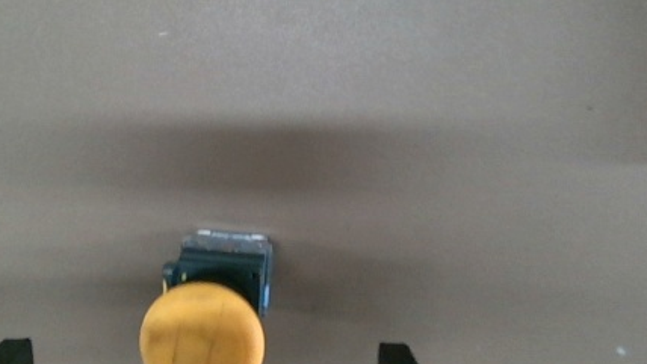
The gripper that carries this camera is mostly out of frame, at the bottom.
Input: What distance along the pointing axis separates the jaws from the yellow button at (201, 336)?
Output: 0.6 inches
